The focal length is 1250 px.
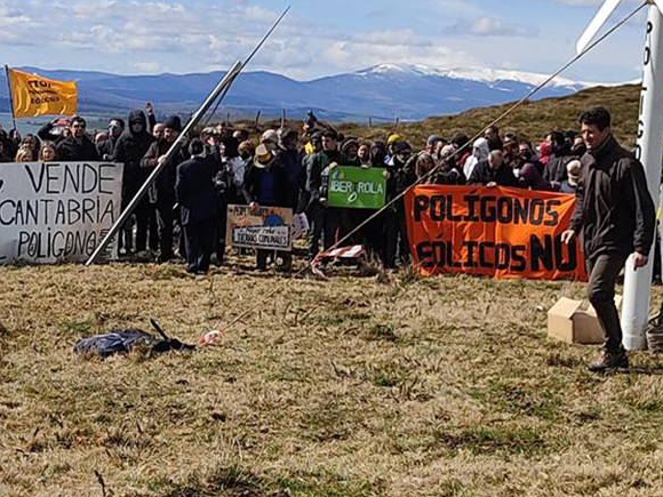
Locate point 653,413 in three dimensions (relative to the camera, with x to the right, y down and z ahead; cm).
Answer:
(256, 131, 991)

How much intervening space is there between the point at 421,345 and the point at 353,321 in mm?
1554

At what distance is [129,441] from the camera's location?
29.8ft

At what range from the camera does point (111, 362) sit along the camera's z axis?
11655 millimetres

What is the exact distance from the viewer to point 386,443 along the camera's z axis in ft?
29.9

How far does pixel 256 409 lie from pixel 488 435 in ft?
6.32

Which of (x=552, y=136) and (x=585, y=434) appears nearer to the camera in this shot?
(x=585, y=434)

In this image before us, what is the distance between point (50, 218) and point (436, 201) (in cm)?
575

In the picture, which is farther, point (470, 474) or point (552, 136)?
point (552, 136)

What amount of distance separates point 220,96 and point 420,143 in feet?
85.7

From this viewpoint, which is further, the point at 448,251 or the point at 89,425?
the point at 448,251

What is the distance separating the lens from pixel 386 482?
26.9 ft

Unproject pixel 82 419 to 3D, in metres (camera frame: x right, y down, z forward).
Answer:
(-1.84, 1.27, 9.68)

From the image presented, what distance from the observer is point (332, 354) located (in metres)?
12.2

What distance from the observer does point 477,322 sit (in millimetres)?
13936

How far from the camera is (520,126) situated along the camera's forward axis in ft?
167

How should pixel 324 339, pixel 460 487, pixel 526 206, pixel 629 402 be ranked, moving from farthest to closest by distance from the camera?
1. pixel 526 206
2. pixel 324 339
3. pixel 629 402
4. pixel 460 487

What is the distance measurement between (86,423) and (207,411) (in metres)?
0.94

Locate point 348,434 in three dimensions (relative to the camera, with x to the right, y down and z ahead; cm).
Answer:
(13, 137, 939)

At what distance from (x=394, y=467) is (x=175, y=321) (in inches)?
229

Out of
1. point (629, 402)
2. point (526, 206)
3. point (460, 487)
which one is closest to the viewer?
point (460, 487)

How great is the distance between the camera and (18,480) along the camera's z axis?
8.17m

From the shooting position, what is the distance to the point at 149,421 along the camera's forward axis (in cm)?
967
